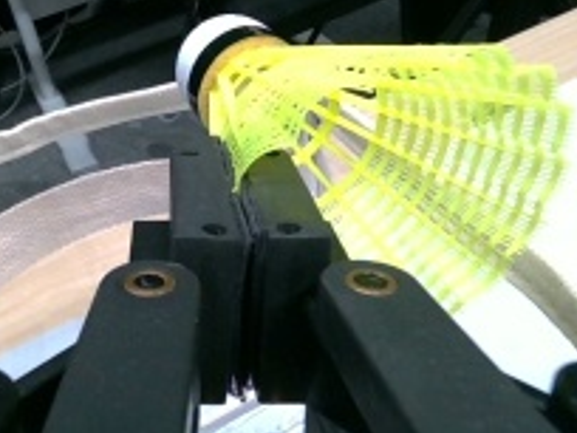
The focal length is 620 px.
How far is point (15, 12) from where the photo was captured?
145.9 cm

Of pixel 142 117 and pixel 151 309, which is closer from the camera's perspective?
pixel 151 309

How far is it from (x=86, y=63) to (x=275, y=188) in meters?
1.881

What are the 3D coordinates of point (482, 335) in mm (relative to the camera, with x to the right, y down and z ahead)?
(103, 64, 360)

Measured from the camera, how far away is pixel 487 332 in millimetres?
361

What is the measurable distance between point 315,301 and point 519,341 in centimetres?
30.2

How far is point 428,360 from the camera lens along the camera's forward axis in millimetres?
65

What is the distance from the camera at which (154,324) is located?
67 mm

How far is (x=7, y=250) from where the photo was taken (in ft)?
0.726

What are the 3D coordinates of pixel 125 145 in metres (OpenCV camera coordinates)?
(-0.058, -0.025, 0.213)

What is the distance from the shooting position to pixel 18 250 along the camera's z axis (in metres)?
0.224

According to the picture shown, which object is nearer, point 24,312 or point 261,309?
point 261,309

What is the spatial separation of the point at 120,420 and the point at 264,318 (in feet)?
0.112

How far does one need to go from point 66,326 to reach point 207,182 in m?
0.310

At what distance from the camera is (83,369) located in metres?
0.059

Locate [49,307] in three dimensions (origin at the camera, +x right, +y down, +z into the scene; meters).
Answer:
(-0.155, 0.059, 0.382)

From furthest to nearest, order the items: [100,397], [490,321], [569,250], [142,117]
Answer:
[569,250] > [490,321] > [142,117] > [100,397]

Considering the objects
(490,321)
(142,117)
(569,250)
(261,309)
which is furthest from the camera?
(569,250)

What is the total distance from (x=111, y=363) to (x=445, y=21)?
164.0 cm

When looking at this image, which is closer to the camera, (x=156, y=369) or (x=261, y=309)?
(x=156, y=369)

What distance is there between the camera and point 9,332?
0.368m

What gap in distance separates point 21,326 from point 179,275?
0.339 metres

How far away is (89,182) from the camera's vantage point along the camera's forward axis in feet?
0.735
